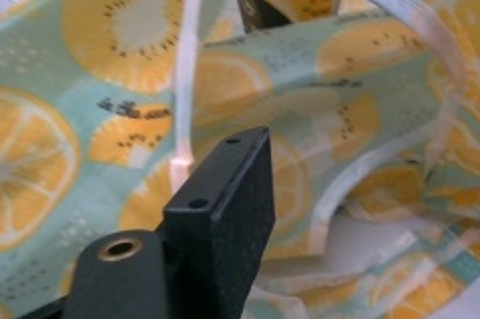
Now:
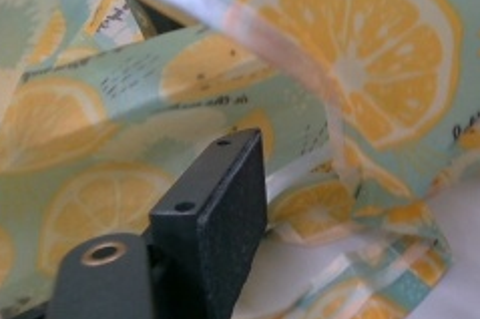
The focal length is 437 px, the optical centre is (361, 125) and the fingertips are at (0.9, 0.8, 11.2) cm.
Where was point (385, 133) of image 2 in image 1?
out of view
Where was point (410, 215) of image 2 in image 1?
[471, 201]
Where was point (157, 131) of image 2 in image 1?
[286, 104]
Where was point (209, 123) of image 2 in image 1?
[326, 101]
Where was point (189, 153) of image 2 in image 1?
[306, 127]
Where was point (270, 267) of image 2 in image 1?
[343, 238]
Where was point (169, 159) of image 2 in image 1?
[290, 130]
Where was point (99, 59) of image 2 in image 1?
[254, 39]
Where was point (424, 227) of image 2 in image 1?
out of view
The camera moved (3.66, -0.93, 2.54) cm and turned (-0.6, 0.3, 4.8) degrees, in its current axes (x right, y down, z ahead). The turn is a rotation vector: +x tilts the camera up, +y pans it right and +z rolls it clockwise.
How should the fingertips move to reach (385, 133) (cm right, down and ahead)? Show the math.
Match in image 1: out of view, so can't triangulate
Depth ≈ 11.0 cm
Right of the camera = (x − centre x) × depth / focal length = (385 − 361) × 11.0 / 437 = 0.6 cm
Down from the camera = (y − centre y) × depth / focal length = (133 − 125) × 11.0 / 437 = 0.2 cm
From the fingertips = (right, down, depth) − fingertips = (0.6, 0.2, 11.0) − (0.9, 0.8, 11.2) = (-0.3, -0.6, -0.2) cm
If I closed now, would that point be between the fingertips? yes
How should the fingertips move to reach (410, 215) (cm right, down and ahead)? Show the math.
Match in image 1: (471, 201)
Lens distortion: small
Without the rotation = (471, 201) rotated by (0.6, -0.3, -4.8) degrees = (474, 187)
Parallax in x = 474 − 410 = 64 px
Pixels from centre = 474 − 361 = 113 px
Depth = (focal length × move right − pixels from centre × move ahead) / parallax = (437 × 3.66 − 113 × 2.54) / 64 = (1599.42 − 287.02) / 64 = 1312.4 / 64 = 20.5 cm
Right of the camera = (x − centre x) × depth / focal length = (410 − 361) × 20.5 / 437 = 2.3 cm
Down from the camera = (y − centre y) × depth / focal length = (215 − 125) × 20.5 / 437 = 4.2 cm
From the fingertips = (right, down, depth) − fingertips = (2.3, 4.2, 20.5) − (0.9, 0.8, 11.2) = (1.4, 3.4, 9.3) cm
If I closed now, would that point be between the fingertips? no
